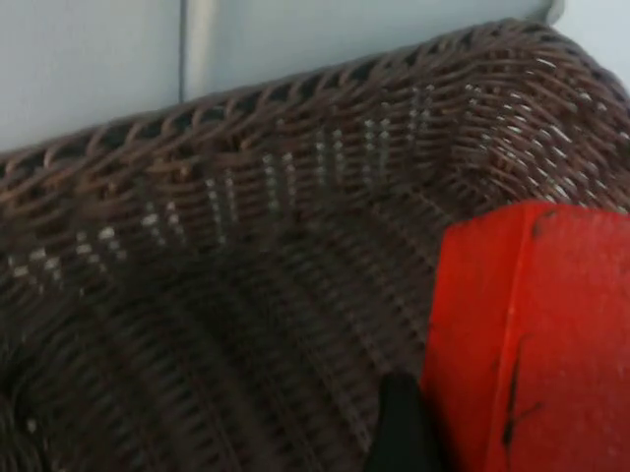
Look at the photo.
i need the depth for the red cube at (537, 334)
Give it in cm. approx. 9.0 cm
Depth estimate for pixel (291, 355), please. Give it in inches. approx. 9.0 in
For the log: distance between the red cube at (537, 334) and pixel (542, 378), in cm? approx. 0.6 cm
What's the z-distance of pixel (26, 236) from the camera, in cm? approx. 19.0 cm
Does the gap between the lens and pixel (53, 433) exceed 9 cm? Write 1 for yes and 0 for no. 1
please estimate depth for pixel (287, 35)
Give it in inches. approx. 10.8 in
